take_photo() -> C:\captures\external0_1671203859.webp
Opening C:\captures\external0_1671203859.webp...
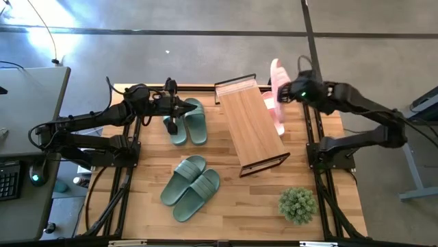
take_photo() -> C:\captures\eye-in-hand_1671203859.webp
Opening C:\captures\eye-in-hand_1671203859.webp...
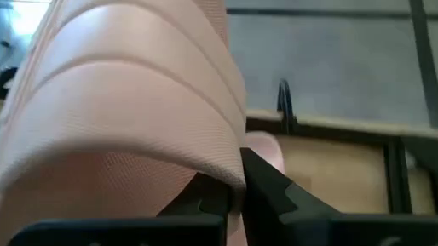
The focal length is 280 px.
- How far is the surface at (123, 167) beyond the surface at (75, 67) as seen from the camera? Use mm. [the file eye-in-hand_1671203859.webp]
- 49 millimeters
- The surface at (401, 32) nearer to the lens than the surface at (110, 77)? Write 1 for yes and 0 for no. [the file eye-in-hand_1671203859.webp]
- 0
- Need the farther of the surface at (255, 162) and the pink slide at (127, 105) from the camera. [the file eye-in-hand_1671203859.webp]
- the surface at (255, 162)
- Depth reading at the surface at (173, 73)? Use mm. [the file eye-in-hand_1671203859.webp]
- 83 millimeters
